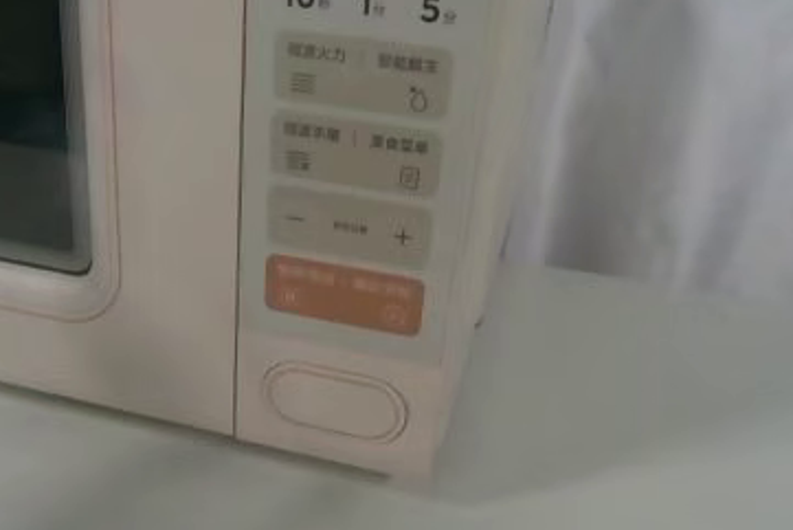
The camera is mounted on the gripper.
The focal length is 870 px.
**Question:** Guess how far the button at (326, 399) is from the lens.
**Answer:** About 0.336m

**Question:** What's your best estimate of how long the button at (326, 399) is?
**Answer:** About 0.055m

